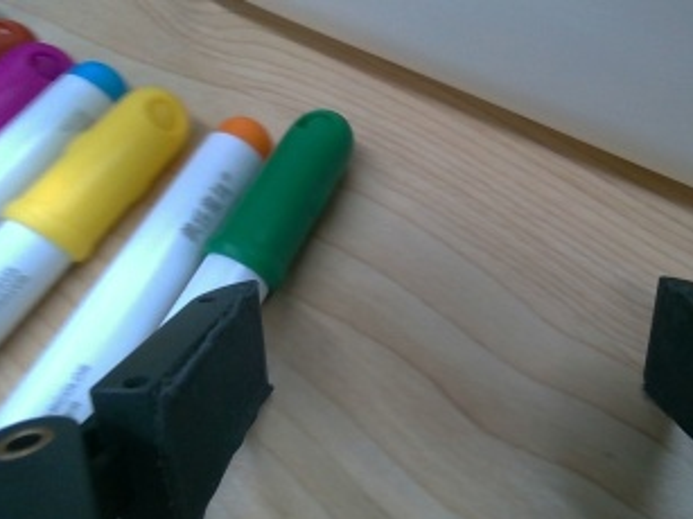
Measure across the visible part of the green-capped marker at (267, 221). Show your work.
Real size: about 1.8 cm
Opposite edges: (236, 203), (303, 243)
Size in pixels = sqrt((303 - 236)^2 + (243 - 203)^2) = 78 px
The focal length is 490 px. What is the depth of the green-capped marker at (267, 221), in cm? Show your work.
Distance from the camera = focal length * real size / size in pixels = 490 * 1.8 / 78 = 11.3 cm
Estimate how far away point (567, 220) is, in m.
0.120
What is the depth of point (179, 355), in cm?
6.3
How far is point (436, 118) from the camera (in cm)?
13.7
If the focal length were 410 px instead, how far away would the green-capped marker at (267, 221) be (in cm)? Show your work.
Distance from the camera = focal length * real size / size in pixels = 410 * 1.8 / 78 = 9.5 cm
